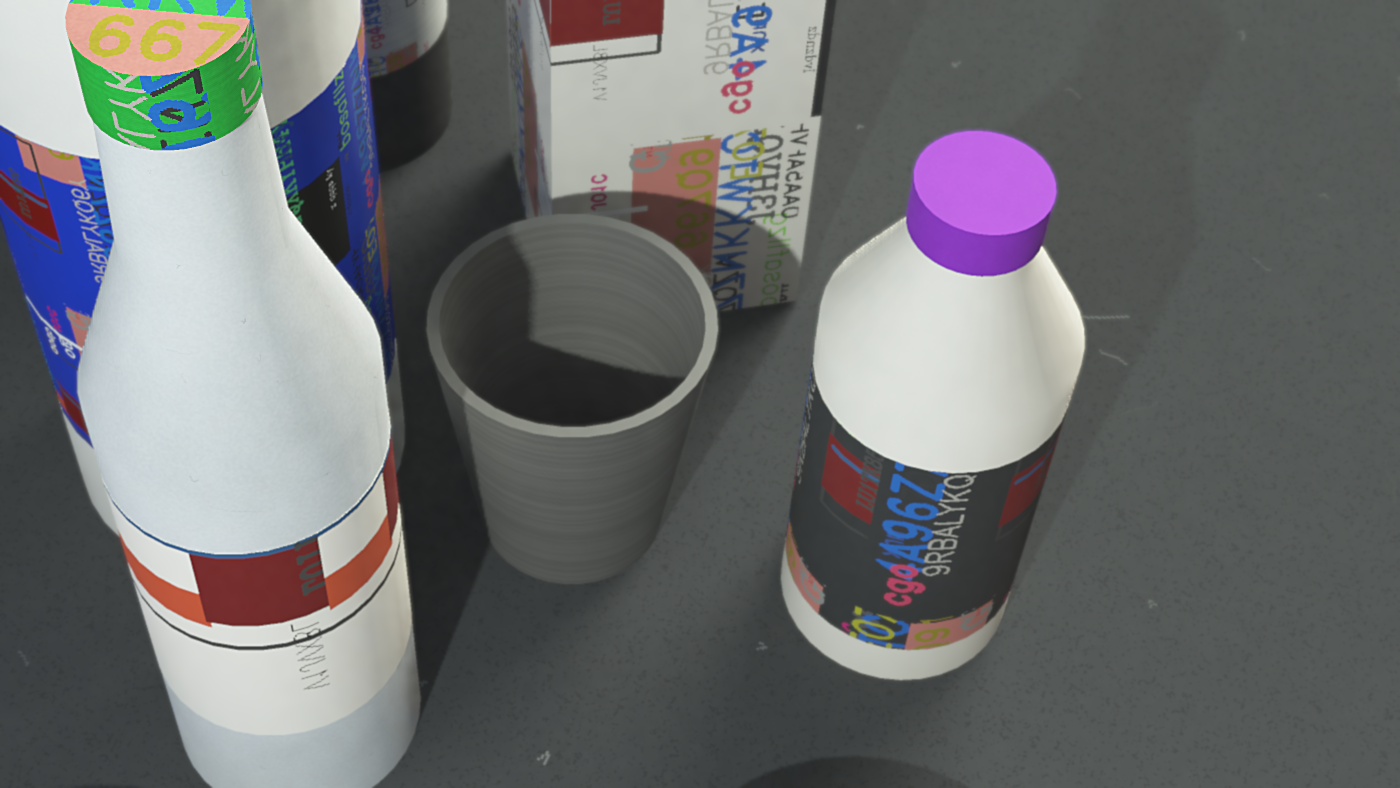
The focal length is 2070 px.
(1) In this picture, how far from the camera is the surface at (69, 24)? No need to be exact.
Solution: 34 cm
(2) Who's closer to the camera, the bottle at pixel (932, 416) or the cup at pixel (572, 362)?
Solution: the bottle
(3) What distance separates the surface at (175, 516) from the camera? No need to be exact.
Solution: 41 cm
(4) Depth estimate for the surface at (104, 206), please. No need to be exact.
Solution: 44 cm
